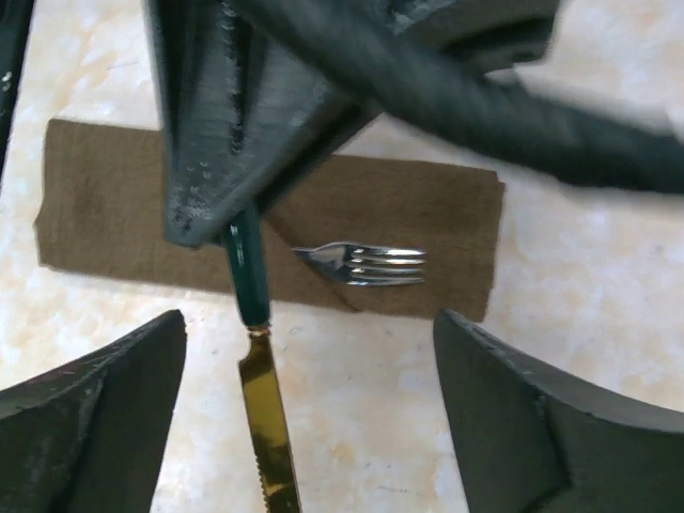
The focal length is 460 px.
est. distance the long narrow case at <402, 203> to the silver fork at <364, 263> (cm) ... 4
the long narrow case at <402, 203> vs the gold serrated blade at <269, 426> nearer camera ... gold serrated blade
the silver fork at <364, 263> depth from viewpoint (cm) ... 25
